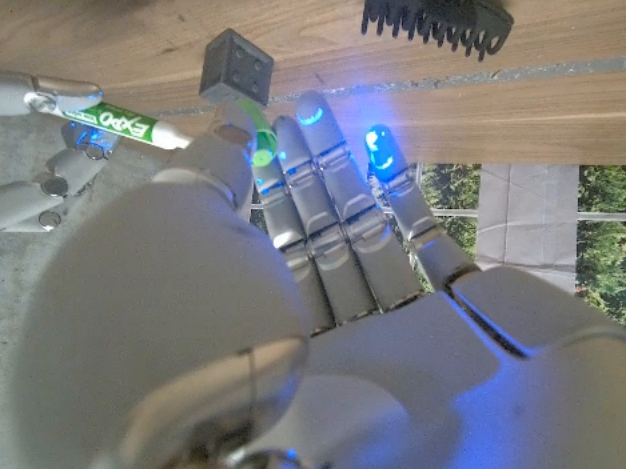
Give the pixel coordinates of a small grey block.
(238, 69)
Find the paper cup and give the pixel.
not visible
